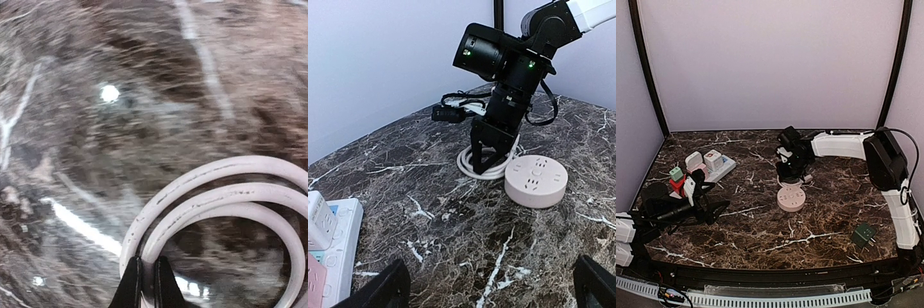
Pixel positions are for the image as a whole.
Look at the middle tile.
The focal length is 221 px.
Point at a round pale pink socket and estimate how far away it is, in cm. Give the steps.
Position in the image: (536, 181)
Edges: (504, 177), (566, 186)
Apparent size = √((566 − 504)² + (186 − 177)²) = 63 px
Real size ≈ 9.2 cm
Depth = focal length × real size / apparent size = 221 × 9.2 / 63 = 32.3 cm
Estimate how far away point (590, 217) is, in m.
0.292
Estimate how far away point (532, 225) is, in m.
0.291
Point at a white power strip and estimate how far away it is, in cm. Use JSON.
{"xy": [345, 238], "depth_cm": 23.1}
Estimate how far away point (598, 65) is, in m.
0.662
